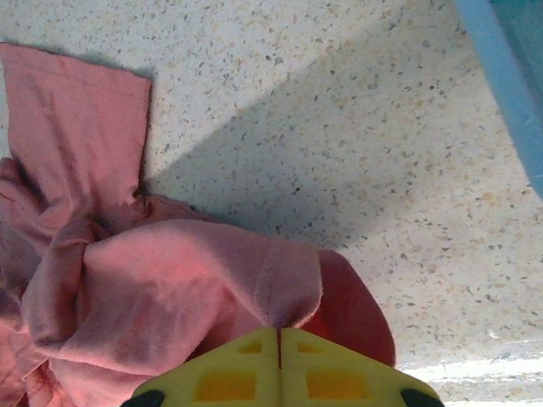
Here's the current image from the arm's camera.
How far is the bin seen at (519,105) from where the picture was taken in cm? A rough figure will do. Use a full sentence.
=> As far as I can tell, the bin seen at (519,105) is 8 cm from the camera.
How far is the spot at (278,177) from where the picture was taken in cm? A rough figure will do. Use a full sentence.
=> As far as I can tell, the spot at (278,177) is 22 cm from the camera.
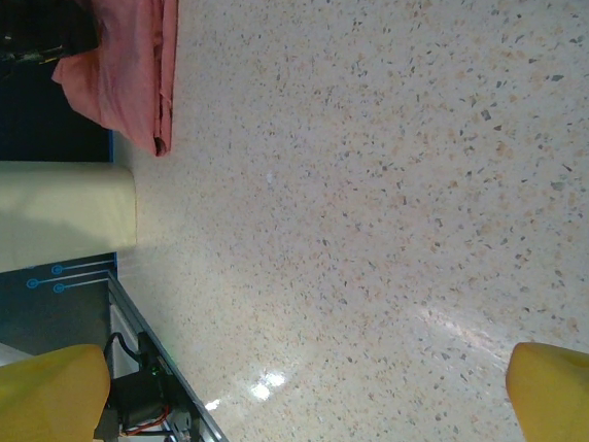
How far is the pink t-shirt seen at (124,57) from where the picture was taken in cm? A rough figure will do. Use a full sentence.
=> As far as I can tell, the pink t-shirt seen at (124,57) is 44 cm from the camera.
How far is the spot at (188,335) from where the picture was taken in cm? A rough figure will do. Use a full sentence.
=> As far as I can tell, the spot at (188,335) is 47 cm from the camera.
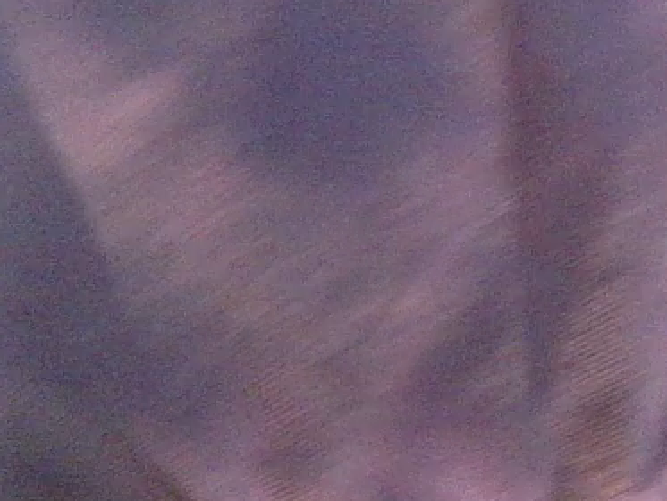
How far is the pink cloth seen at (397,242) from where the picture was taken in cm? A rough figure will do. Use a full sentence.
=> As far as I can tell, the pink cloth seen at (397,242) is 9 cm from the camera.
How far is the spot at (188,308) from where the picture was taken in cm? A rough figure will do. Use a full sentence.
=> As far as I can tell, the spot at (188,308) is 8 cm from the camera.
